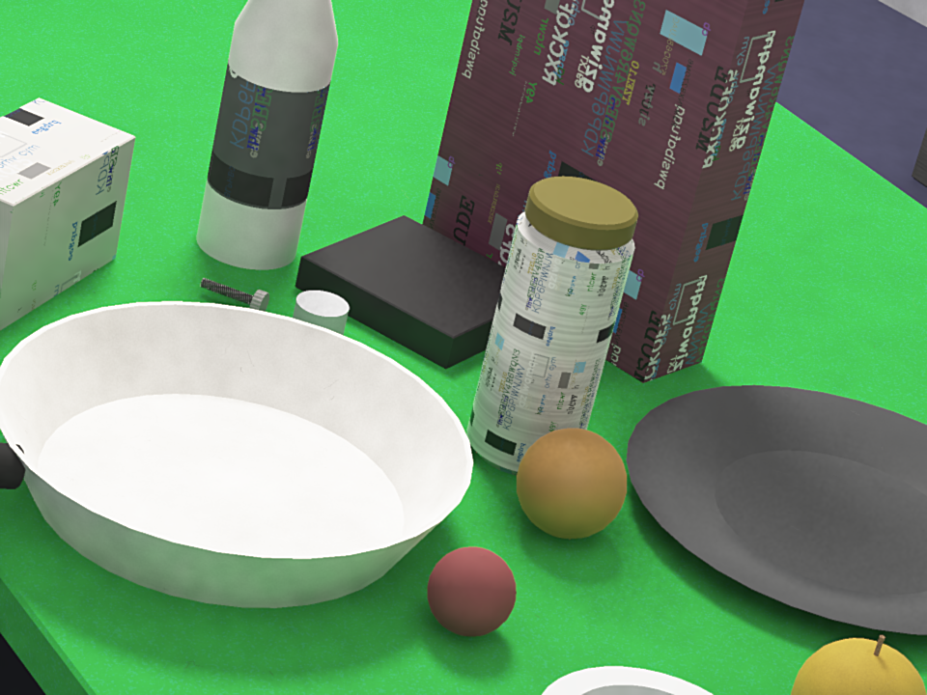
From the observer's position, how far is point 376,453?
4.678ft

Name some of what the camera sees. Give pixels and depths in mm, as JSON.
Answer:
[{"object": "pan", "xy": [227, 451], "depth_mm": 1404}, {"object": "box", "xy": [411, 288], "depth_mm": 1569}]

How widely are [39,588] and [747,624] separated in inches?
14.01

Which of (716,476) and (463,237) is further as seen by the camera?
(463,237)

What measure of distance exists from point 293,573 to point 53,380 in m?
0.200

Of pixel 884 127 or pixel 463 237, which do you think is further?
pixel 884 127

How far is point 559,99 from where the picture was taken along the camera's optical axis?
1567 mm

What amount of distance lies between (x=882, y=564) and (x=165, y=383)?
0.391 meters

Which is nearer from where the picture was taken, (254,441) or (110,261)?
(254,441)

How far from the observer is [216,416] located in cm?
143.3

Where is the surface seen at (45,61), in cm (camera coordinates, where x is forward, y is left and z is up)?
(179.5, 27.5, 18.8)

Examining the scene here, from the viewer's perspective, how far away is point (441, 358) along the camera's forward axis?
1537 mm

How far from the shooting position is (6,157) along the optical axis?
58.16 inches

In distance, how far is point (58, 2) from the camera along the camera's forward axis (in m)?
1.886

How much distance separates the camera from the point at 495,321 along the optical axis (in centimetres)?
142.9

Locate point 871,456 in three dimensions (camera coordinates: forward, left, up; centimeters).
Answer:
(153.9, -23.0, -6.1)

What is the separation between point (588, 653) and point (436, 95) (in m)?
0.654

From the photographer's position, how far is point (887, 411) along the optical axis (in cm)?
157.0
